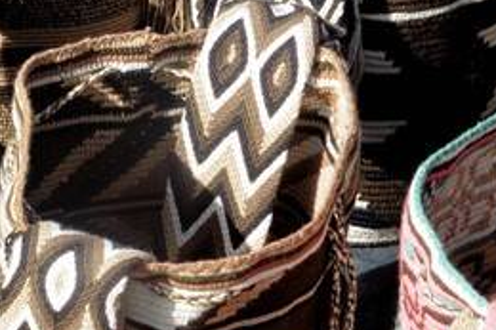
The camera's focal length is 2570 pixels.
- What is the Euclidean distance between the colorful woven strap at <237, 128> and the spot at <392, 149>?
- Approximately 0.20 meters.
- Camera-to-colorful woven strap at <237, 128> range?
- Roughly 1.76 meters.
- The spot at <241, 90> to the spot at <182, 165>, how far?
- Roughly 0.11 meters in a straight line.
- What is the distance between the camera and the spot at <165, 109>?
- The camera is 1.84 meters from the spot at <165, 109>.
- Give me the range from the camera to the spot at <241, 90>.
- 1.74 meters or so.
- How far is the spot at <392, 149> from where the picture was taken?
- I'd estimate 1.91 meters.
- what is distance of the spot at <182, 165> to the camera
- That's 1.83 meters.
